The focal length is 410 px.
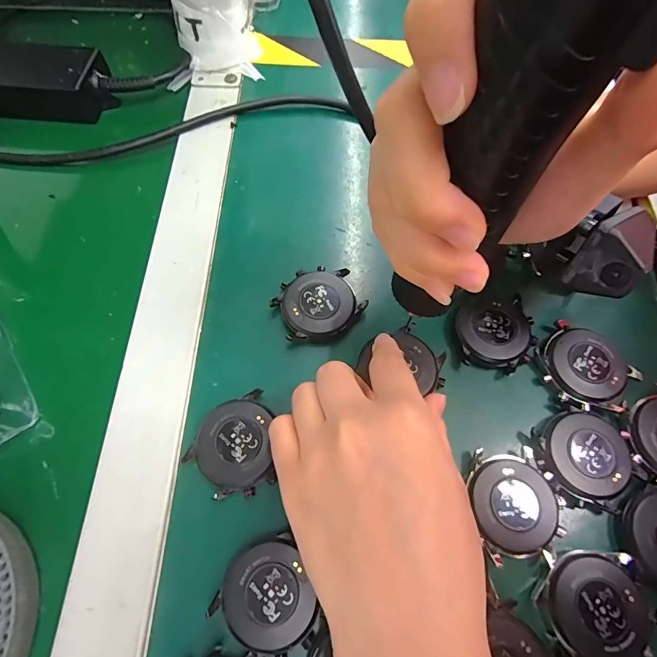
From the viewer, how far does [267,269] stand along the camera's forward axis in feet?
0.870

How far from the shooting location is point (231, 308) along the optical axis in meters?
0.254

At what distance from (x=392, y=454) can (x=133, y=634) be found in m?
0.147

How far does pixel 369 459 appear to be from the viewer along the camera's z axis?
0.148m

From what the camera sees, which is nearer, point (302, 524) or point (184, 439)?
point (302, 524)

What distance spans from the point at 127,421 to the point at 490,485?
191 millimetres

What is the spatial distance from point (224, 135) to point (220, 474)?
24.3cm

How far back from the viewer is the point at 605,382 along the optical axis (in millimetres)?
230

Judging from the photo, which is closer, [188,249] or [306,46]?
[188,249]

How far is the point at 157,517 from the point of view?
0.202m

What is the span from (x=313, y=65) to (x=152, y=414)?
0.309 m

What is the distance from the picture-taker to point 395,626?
0.434 feet

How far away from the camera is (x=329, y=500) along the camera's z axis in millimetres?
153

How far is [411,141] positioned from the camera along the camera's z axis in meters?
0.114

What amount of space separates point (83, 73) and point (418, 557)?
38.1 cm

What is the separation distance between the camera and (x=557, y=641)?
183mm

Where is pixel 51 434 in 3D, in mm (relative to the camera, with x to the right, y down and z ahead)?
(-153, 58, 226)

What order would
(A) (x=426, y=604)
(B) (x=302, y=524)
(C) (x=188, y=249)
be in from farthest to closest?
(C) (x=188, y=249) → (B) (x=302, y=524) → (A) (x=426, y=604)

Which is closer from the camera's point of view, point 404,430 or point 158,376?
point 404,430

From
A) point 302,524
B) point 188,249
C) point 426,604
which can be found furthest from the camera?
point 188,249

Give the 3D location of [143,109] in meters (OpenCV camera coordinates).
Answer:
(-0.156, -0.184, 0.344)

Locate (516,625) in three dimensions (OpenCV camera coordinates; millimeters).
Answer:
(83, 132, 184)

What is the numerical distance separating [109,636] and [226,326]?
0.514ft
